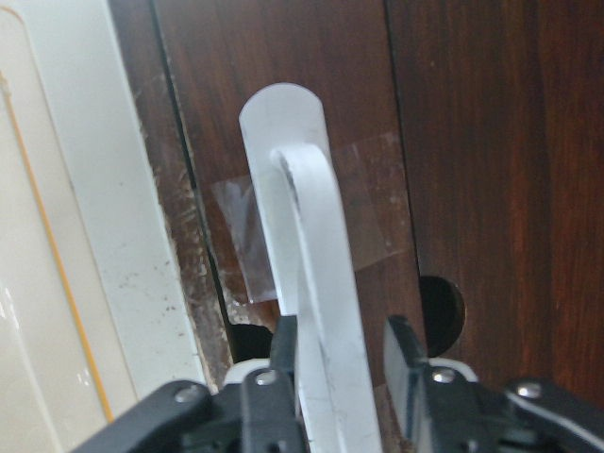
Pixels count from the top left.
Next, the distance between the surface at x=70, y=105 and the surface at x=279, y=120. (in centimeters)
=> around 7.1cm
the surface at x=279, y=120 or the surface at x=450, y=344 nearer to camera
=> the surface at x=279, y=120
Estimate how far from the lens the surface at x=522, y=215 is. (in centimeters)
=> around 18.7cm
